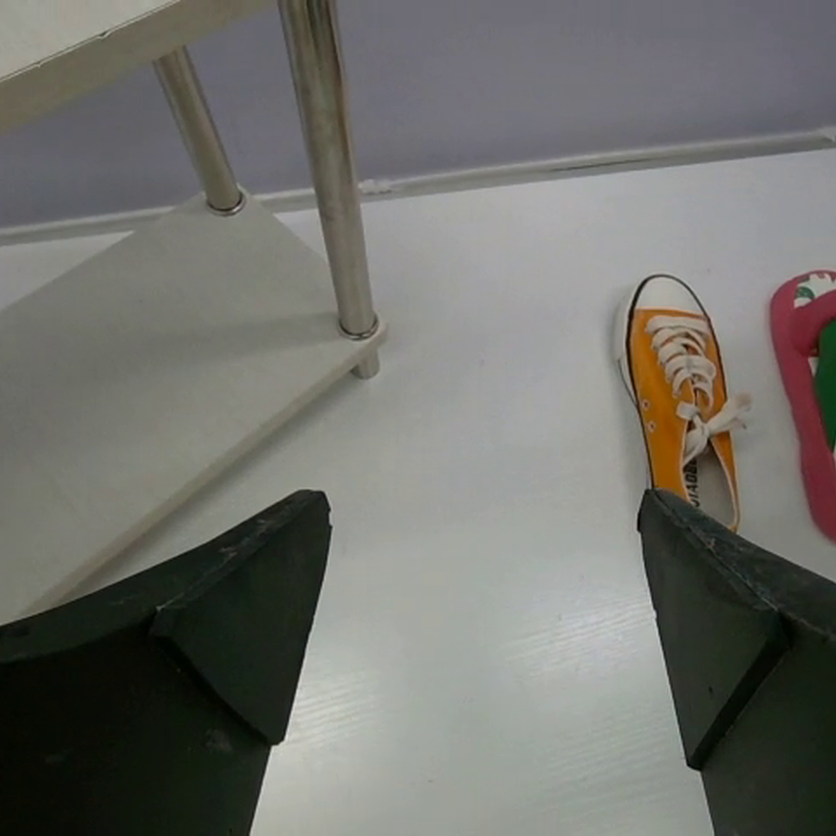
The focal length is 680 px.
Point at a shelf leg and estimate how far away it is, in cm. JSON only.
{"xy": [317, 82], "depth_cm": 31.2}
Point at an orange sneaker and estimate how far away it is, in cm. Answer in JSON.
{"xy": [669, 357], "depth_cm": 52.5}
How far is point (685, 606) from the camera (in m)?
0.115
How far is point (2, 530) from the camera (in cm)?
42.0
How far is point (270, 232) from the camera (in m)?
0.536
